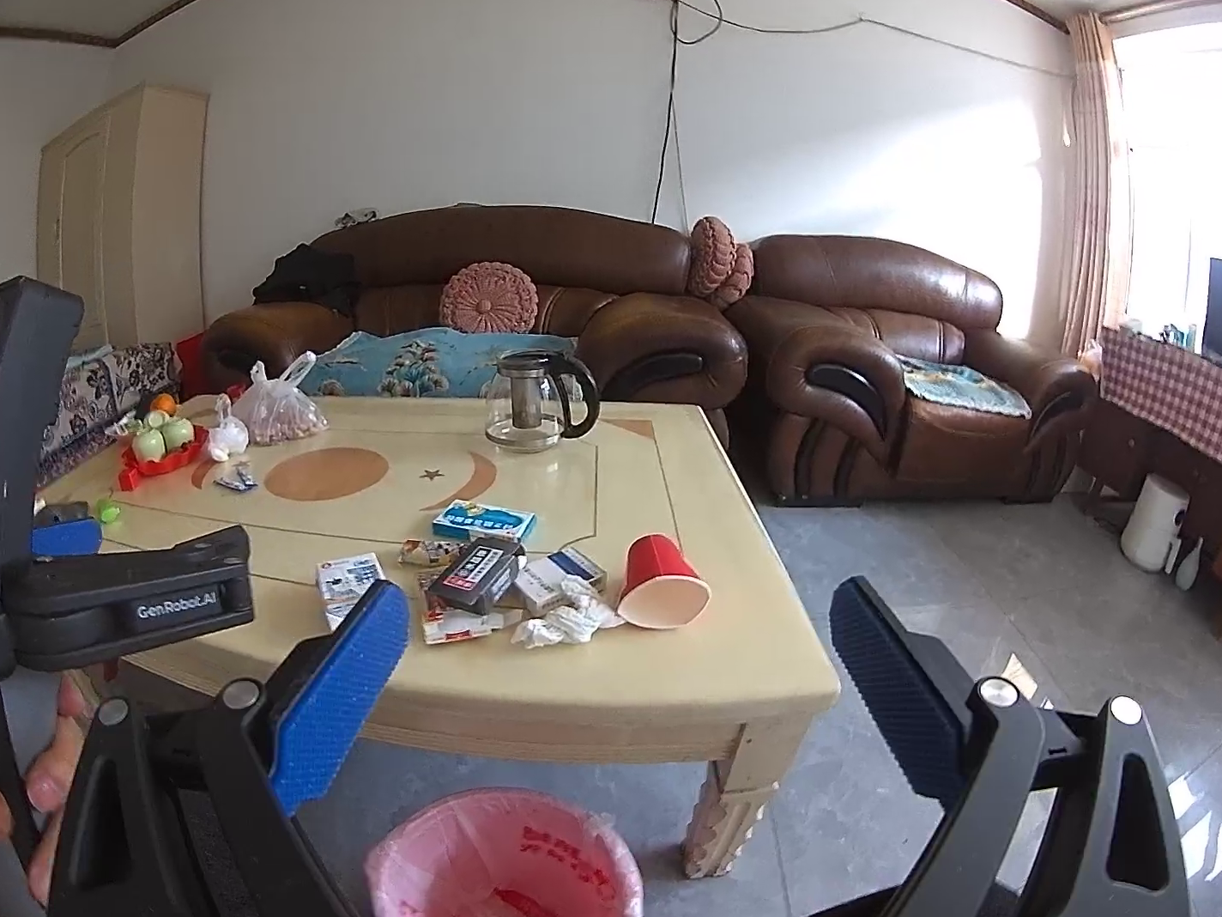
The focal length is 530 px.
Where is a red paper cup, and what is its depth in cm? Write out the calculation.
Location: (664, 592)
Endpoints: (626, 576), (711, 592)
Size in the image = sqrt((711 - 626)^2 + (592 - 576)^2) = 86 px
Actual size: about 7.9 cm
Distance = focal length * actual size / size in the image = 530 * 7.9 / 86 = 48.7 cm
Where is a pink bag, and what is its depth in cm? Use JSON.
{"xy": [493, 879], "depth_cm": 49.3}
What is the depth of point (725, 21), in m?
1.826
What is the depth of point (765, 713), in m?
0.388
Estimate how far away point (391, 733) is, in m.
0.400
